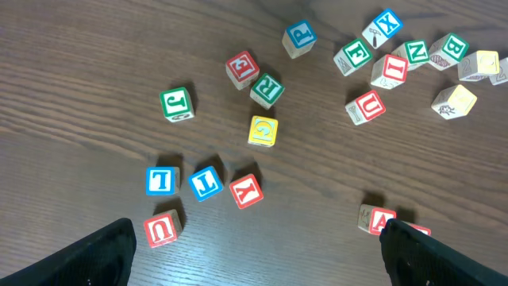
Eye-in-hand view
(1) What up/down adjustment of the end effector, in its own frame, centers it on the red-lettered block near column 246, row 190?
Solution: down: 10.1cm
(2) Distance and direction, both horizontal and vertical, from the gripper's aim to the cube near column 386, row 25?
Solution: right: 16.3cm, then up: 6.4cm
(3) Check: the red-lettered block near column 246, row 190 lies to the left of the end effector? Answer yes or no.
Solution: yes
